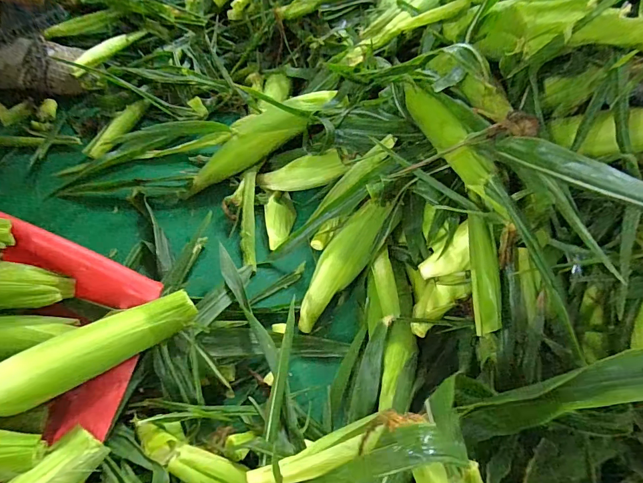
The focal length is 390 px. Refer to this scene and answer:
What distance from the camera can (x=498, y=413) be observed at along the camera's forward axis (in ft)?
1.222

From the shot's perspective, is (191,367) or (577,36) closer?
(577,36)

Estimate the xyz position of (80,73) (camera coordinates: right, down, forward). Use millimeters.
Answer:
(-436, -304, 712)

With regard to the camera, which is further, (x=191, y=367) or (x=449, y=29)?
(x=449, y=29)

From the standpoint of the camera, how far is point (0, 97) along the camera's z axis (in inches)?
27.37

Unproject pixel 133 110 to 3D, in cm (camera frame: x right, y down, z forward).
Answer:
(-33.0, -23.0, 69.3)

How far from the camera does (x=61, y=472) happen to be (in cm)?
33.1

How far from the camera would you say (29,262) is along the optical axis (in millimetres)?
426

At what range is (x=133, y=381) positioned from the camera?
1.355 feet

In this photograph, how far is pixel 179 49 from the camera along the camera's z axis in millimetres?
788

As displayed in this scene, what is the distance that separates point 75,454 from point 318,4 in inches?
27.60

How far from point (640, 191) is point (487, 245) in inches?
6.13

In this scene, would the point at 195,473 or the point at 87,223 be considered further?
the point at 87,223

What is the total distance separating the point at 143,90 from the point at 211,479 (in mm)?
618

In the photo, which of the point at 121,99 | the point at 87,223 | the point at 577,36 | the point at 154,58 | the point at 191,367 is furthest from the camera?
the point at 154,58

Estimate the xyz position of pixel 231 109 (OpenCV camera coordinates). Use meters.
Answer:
(-0.167, -0.246, 0.733)

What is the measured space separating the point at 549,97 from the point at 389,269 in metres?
0.279

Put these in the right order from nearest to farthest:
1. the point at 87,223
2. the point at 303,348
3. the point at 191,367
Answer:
the point at 191,367
the point at 303,348
the point at 87,223

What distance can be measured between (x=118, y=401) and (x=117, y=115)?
1.613ft

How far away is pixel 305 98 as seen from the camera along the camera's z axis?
2.082 feet

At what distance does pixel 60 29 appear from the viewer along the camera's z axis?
783 mm

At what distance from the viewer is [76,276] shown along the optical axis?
0.443 meters

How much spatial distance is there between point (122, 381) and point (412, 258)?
0.378m
